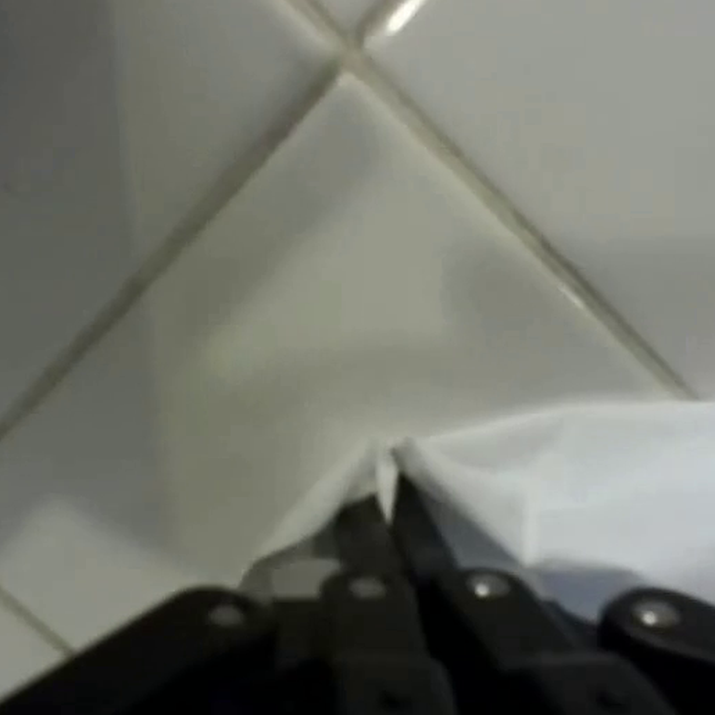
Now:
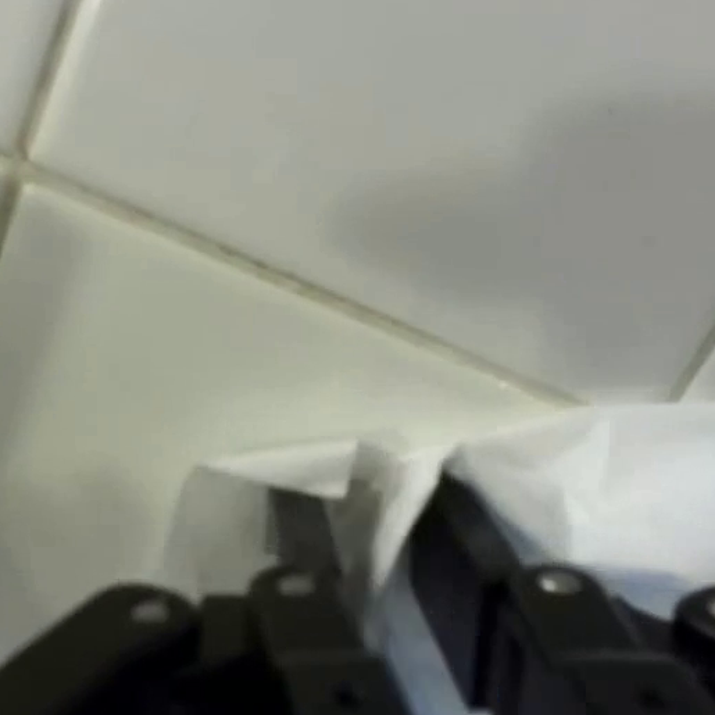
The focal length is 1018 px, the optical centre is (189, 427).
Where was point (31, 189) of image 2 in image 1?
[349, 80]
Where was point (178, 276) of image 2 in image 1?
[460, 224]
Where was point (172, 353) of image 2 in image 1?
[418, 299]
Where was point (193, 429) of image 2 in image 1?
[402, 382]
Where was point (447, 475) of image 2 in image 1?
moved
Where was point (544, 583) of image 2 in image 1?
on the gripper
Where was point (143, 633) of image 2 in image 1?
on the gripper
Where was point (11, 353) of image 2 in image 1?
[253, 240]
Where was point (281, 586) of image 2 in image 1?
on the gripper
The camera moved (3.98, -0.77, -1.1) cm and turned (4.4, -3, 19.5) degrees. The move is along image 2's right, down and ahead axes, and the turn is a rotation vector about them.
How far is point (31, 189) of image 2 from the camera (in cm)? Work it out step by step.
Same point in image 1: (349, 80)
Lens distortion: small
With the camera's turn undone = (349, 80) rotated by (-4.4, 3, -19.5) degrees = (288, 120)
Shift in x = 288 - 31 = 257 px
Pixels from centre = 288 - 189 = 99 px
Depth = (focal length * move right - pixels from centre * move ahead) / shift = (1018 * 3.98 - 99 * (-1.1)) / 257 = (4051.64 - (-108.9)) / 257 = 4160.54 / 257 = 16.2 cm
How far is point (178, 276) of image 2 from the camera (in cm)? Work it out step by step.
Same point in image 1: (460, 224)
Lens distortion: small
With the camera's turn undone = (460, 224) rotated by (-4.4, 3, -19.5) degrees = (442, 213)
Shift in x = 442 - 178 = 264 px
Pixels from centre = 442 - 189 = 253 px
Depth = (focal length * move right - pixels from centre * move ahead) / shift = (1018 * 3.98 - 253 * (-1.1)) / 264 = (4051.64 - (-278.3)) / 264 = 4329.94 / 264 = 16.4 cm
